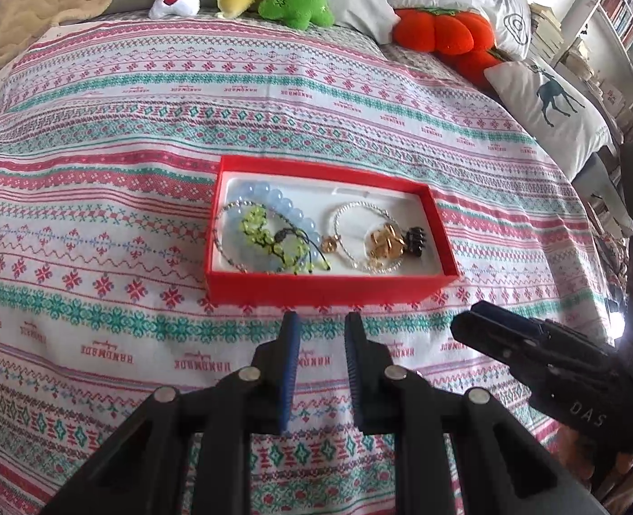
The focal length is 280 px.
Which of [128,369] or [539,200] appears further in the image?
[539,200]

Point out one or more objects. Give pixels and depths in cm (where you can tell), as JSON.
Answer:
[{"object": "green bead bracelet", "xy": [262, 234]}, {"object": "red box", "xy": [324, 292], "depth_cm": 18.2}, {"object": "silver bead bracelet", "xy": [351, 211]}, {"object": "small gold earring", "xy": [328, 244], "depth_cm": 19.5}, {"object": "blue bead bracelet", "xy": [266, 193]}, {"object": "orange pumpkin cushion", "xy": [442, 29], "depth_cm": 49.4}]

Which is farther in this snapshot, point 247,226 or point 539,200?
point 539,200

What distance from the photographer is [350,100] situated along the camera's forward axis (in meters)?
0.333

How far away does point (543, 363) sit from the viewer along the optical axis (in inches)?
3.48

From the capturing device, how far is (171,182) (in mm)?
211

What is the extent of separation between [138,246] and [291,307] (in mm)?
124

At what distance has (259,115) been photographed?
25.9 cm

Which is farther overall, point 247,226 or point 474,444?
point 247,226

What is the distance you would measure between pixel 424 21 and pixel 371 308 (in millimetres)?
766

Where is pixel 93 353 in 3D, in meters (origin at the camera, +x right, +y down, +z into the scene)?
(-0.148, 0.065, 0.131)

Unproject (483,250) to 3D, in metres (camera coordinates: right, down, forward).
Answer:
(0.201, -0.008, 0.291)

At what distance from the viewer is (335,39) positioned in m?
0.439

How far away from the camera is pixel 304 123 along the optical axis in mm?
284

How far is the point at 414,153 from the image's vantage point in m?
0.336

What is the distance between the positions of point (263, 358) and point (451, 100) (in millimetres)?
502

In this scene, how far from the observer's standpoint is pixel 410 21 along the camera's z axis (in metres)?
0.518

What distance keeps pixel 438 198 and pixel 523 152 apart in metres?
0.266
